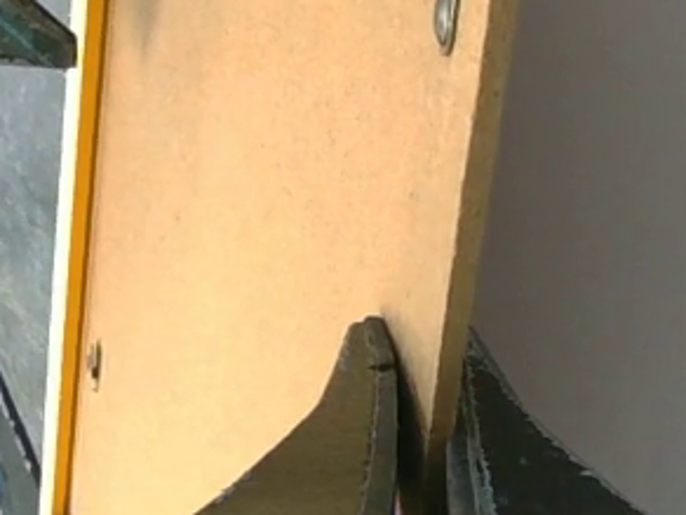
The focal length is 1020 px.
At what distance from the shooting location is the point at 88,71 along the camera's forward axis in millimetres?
358

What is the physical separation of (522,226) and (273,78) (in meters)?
0.061

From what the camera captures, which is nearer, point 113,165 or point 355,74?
point 355,74

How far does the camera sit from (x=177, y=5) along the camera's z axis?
0.272 metres

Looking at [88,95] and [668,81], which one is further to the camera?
[88,95]

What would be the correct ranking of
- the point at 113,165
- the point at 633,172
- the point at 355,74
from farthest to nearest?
the point at 113,165 > the point at 633,172 > the point at 355,74

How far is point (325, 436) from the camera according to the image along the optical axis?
10.0cm

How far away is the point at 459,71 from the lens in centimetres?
11.2

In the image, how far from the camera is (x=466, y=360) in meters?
0.122

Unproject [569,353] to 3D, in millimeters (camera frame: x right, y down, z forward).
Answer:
(48, 20, 210)

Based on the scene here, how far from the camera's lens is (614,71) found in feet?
0.621

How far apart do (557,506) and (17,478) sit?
56.3cm

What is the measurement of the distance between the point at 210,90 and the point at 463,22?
0.141 meters

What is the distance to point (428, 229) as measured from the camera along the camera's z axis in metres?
0.120

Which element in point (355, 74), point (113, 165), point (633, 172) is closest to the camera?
point (355, 74)

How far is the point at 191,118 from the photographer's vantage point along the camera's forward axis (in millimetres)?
259

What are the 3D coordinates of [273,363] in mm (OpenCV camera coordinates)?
(-13, 21, 208)

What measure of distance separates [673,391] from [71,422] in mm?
277

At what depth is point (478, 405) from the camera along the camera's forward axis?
4.21 inches

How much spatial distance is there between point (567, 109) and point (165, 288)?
13.3cm

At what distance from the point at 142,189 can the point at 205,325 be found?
7.5cm

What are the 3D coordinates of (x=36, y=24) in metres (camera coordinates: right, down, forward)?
(-0.093, -0.071, 0.318)

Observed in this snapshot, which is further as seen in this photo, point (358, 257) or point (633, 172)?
point (633, 172)
